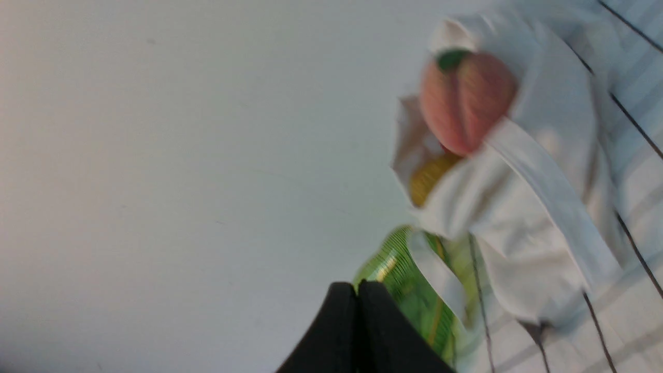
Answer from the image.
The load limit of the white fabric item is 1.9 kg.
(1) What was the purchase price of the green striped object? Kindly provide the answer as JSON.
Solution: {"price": null, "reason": "The purchase price cannot be determined from the photo."}
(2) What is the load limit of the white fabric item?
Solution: The load limit of the white fabric item is 1.9 kg.
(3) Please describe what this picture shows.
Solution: A blurry view from above shows a white cloth-like bag with a peach-like item and a yellowish item at its opening, beside a green striped object on a pale surface with dark lines, with a dark gripper at the lower edge.
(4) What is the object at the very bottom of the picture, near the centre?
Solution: A dark, pointed gripper tip
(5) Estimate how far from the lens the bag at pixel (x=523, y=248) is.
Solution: 413 millimeters
